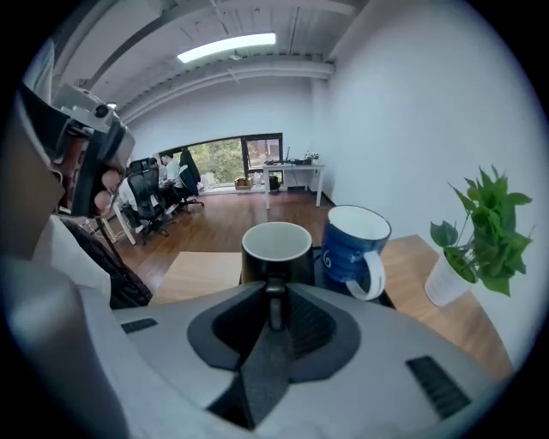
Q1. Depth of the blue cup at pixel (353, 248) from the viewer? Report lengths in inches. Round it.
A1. 5 inches.

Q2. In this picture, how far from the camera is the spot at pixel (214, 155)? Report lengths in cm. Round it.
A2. 303 centimeters.

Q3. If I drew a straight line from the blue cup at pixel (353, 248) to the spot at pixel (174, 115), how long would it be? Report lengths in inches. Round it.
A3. 172 inches.

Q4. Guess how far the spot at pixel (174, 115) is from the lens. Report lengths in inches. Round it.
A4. 91 inches.

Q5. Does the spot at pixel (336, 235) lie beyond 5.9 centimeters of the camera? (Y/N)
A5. Y.

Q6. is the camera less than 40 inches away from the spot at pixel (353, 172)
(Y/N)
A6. N.

